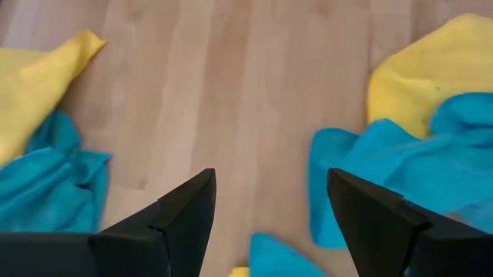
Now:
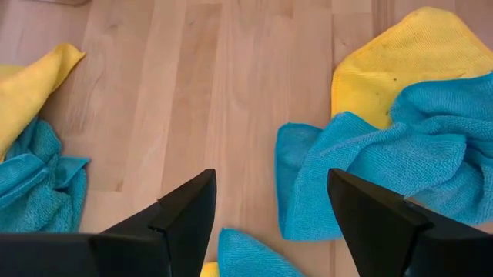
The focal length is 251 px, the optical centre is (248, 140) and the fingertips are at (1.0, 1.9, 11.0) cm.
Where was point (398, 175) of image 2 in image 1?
[445, 189]
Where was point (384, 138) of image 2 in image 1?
[428, 149]
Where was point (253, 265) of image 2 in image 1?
[284, 272]
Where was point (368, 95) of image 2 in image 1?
[408, 103]
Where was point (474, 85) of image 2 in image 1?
out of view
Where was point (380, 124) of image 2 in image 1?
[420, 133]
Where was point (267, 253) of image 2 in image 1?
[299, 259]
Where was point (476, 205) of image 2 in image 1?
out of view
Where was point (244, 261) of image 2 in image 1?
[275, 267]
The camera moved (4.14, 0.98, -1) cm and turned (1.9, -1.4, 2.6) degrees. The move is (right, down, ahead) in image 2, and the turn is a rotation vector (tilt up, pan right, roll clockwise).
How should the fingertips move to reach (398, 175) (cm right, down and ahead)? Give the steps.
In image 1: (445, 189)
Lens distortion: small
Corrected for the turn = (445, 189) rotated by (-1.9, 1.4, -2.6) degrees = (459, 189)
Parallax in x = 459 − 398 = 61 px
Pixels from centre = 459 − 248 = 211 px
Depth = (focal length × move right − pixels from centre × move ahead) / parallax = (251 × 4.14 − 211 × (-1)) / 61 = (1039.14 − (-211)) / 61 = 1250.14 / 61 = 20.5 cm
Right of the camera ≈ 12.4 cm
Down from the camera ≈ 2.9 cm
Offset = (right, down, depth) − fingertips = (12.4, 2.9, 20.5) − (1.0, 1.9, 11.0) = (11.4, 1.0, 9.5) cm
Would the fingertips close on that exact spot? no
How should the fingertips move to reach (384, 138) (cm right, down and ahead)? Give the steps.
In image 1: (428, 149)
Lens distortion: small
Corrected for the turn = (428, 149) rotated by (-1.9, 1.4, -2.6) degrees = (438, 149)
Parallax in x = 438 − 384 = 54 px
Pixels from centre = 438 − 248 = 190 px
Depth = (focal length × move right − pixels from centre × move ahead) / parallax = (251 × 4.14 − 190 × (-1)) / 54 = (1039.14 − (-190)) / 54 = 1229.14 / 54 = 22.8 cm
Right of the camera = (x − centre x) × depth / focal length = (384 − 248) × 22.8 / 251 = 12.4 cm
Down from the camera = (y − centre y) × depth / focal length = (138 − 140) × 22.8 / 251 = -0.2 cm
Offset = (right, down, depth) − fingertips = (12.4, -0.2, 22.8) − (1.0, 1.9, 11.0) = (11.4, -2.1, 11.8) cm
Would the fingertips close on that exact spot? no
